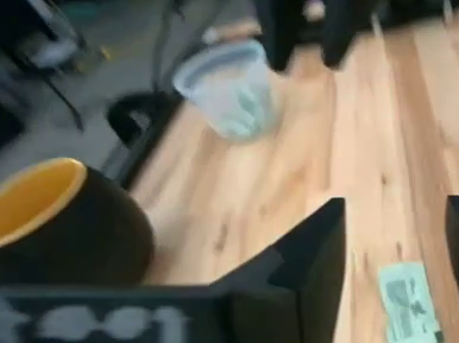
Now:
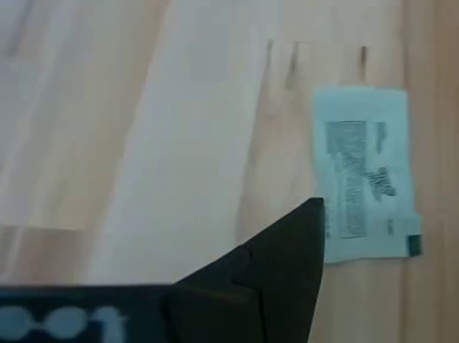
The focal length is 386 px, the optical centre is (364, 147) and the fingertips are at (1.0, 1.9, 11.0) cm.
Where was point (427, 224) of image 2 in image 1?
[444, 325]
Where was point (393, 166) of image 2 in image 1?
[421, 299]
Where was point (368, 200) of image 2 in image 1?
[412, 317]
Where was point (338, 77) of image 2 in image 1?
[388, 260]
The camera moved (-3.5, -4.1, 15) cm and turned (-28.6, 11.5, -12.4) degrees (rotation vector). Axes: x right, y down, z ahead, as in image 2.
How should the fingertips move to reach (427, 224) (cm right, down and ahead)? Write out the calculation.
In image 1: (444, 325)
Lens distortion: small
Corrected for the turn = (444, 325) rotated by (28.6, -11.5, 12.4) degrees = (345, 124)
Parallax in y = 124 − 224 = -100 px
Pixels from centre = 124 − 147 = -23 px
Depth = (focal length × move down − pixels from centre × move ahead) ÷ parallax = (386 × (-4.1) − (-23) × 15) ÷ (-100) = (-1582.6 − (-345)) ÷ (-100) = -1237.6 ÷ (-100) = 12.4 cm
Right of the camera = (x − centre x) × depth ÷ focal length = (427 − 364) × 12.4 ÷ 386 = 2.0 cm
Down from the camera = (y − centre y) × depth ÷ focal length = (224 − 147) × 12.4 ÷ 386 = 2.5 cm
From the fingertips = (right, down, depth) − fingertips = (2.0, 2.5, 12.4) − (1.0, 1.9, 11.0) = (1.0, 0.6, 1.4) cm
Between the fingers? maybe
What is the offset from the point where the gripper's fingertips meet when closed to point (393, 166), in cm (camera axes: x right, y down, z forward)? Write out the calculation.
In image 1: (421, 299)
Lens distortion: small
Corrected for the turn = (421, 299) rotated by (28.6, -11.5, 12.4) degrees = (330, 99)
Parallax in y = 99 − 166 = -67 px
Pixels from centre = 99 − 147 = -48 px
Depth = (focal length × move down − pixels from centre × move ahead) ÷ parallax = (386 × (-4.1) − (-48) × 15) ÷ (-67) = (-1582.6 − (-720)) ÷ (-67) = -862.6 ÷ (-67) = 12.9 cm
Right of the camera = (x − centre x) × depth ÷ focal length = (393 − 364) × 12.9 ÷ 386 = 1.0 cm
Down from the camera = (y − centre y) × depth ÷ focal length = (166 − 147) × 12.9 ÷ 386 = 0.6 cm
From the fingertips = (right, down, depth) − fingertips = (1.0, 0.6, 12.9) − (1.0, 1.9, 11.0) = (0.0, -1.3, 1.9) cm
Between the fingers? no
